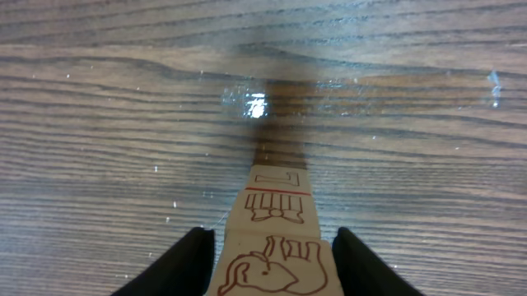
Could you estimate how far the tower at (276, 222) is from the fingertips of the gripper? Answer in centimeters. Answer in JSON. -> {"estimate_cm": 1.4}
